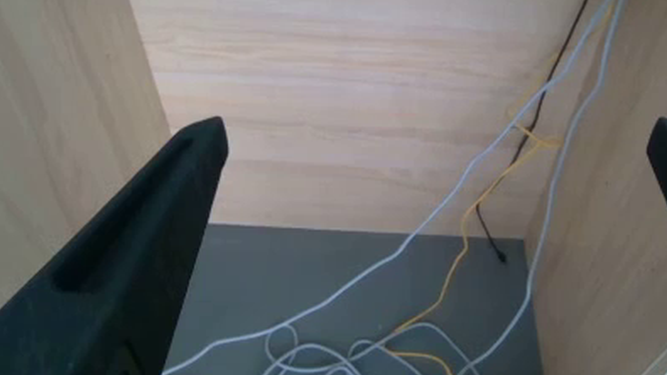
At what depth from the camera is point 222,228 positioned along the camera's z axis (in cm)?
136.6

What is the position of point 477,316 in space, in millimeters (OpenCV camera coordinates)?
(306, 278, 1199)

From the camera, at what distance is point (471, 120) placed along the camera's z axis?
1.060 meters

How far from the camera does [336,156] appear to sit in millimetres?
1168

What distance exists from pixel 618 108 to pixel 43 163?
0.800 m

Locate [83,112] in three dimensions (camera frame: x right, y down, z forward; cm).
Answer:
(-34.8, -10.5, 85.6)

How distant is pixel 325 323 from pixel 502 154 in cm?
50.4

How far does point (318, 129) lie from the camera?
1119 mm

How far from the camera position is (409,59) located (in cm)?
97.6

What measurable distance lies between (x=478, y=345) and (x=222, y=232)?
0.625m

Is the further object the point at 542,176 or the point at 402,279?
the point at 402,279

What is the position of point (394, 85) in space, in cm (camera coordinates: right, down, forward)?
(11.1, -17.9, 101.9)

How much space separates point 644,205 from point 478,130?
390 millimetres

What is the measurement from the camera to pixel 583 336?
933mm

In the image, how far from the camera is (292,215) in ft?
4.343

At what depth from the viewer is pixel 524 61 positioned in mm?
947

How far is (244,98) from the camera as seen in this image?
108.3 centimetres

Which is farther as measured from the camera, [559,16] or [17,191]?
[559,16]

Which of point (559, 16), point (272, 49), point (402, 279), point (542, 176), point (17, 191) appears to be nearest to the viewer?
point (17, 191)

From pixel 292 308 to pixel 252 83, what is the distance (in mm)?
482

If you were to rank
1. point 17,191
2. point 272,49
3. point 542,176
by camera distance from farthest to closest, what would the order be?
point 542,176 > point 272,49 > point 17,191

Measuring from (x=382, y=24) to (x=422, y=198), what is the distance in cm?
44.0

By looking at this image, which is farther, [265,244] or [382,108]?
[265,244]
